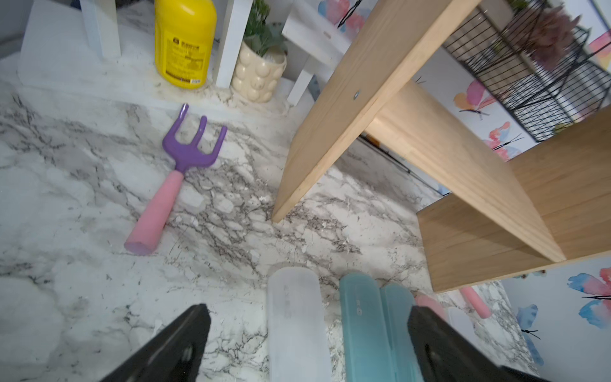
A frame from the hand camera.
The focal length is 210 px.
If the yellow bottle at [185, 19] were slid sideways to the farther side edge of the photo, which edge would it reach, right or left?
Right.
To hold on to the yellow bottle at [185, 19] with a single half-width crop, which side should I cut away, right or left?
Right.
